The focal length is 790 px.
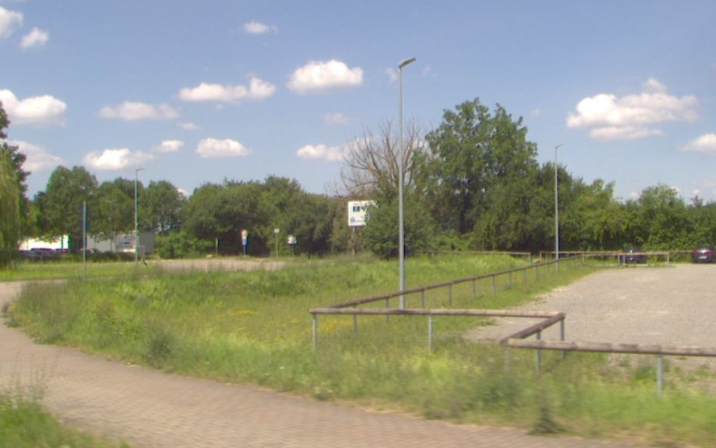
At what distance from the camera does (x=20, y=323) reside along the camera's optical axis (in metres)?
17.0

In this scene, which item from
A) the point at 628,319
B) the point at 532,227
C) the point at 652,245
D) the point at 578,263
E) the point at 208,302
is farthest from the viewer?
the point at 532,227

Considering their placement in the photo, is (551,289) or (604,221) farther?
(604,221)

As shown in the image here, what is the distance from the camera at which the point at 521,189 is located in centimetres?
7199

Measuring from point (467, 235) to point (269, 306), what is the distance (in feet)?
165

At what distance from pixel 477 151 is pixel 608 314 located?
5076 cm

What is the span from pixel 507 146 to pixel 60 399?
70.2m

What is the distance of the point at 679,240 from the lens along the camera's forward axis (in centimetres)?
6606

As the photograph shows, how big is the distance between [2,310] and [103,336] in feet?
26.7

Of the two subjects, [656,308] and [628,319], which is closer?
[628,319]

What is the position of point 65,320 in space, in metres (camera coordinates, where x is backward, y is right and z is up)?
(-15.76, -5.72, -1.83)

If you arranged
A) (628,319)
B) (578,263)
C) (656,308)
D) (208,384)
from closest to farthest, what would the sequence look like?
(208,384), (628,319), (656,308), (578,263)

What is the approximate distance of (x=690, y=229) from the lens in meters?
65.8

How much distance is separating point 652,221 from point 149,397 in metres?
64.3

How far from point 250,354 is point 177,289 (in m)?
20.0

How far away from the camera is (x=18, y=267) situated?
51.5 m

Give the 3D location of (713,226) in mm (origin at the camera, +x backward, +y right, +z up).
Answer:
(-64315, 29331, -184)

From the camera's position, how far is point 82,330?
48.7 feet

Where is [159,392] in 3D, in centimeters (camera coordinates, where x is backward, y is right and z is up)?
(-890, -221, -181)

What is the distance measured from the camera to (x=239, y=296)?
31.8m

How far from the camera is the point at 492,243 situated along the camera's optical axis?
71415mm

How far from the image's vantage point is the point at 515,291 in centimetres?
3478

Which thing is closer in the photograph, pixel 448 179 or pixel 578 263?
pixel 578 263
